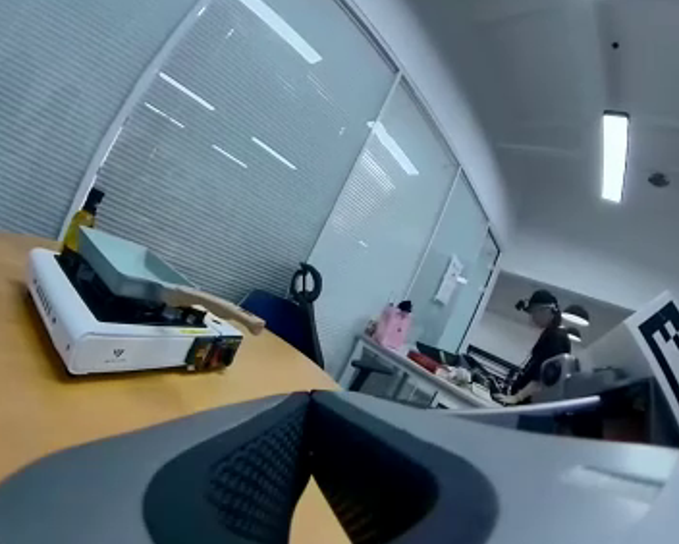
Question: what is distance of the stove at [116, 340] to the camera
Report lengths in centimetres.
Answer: 28.8

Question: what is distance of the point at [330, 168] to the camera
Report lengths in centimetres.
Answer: 148.5

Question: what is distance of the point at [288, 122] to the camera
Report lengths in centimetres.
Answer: 124.9

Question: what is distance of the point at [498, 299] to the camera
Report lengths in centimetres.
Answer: 393.9

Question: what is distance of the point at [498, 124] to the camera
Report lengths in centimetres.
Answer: 267.0

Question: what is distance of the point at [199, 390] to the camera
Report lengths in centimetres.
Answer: 41.0

